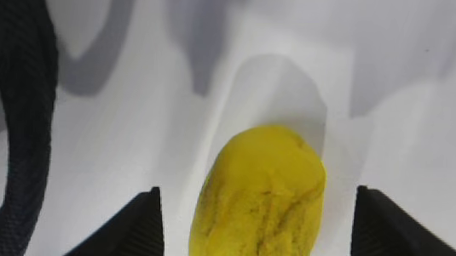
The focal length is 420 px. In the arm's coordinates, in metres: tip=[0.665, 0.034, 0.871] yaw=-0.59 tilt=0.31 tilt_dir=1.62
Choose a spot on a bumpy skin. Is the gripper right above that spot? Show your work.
Bumpy skin: at (258, 214)
Spot straight below the gripper: (263, 200)
Offset right in the picture: about -0.001 m
Offset up in the picture: about -0.006 m
Picture right, in the arm's axes = (cos(yaw), sin(yaw)) = (cos(-0.59), sin(-0.59)) = (0.831, -0.556)
Picture up, in the arm's axes = (-sin(yaw), cos(yaw)) = (0.556, 0.831)
Move = offset right * picture right + offset up * picture up = -0.001 * (0.831, -0.556) + (-0.006) * (0.556, 0.831) = (-0.004, -0.004) m
New position = tip + move = (0.665, 0.034) + (-0.004, -0.004) = (0.661, 0.030) m
Length of the move = sqrt((-0.004)^2 + (-0.004)^2) = 0.006 m
Lined up (within 0.02 m)? 0.006 < 0.02, so yes
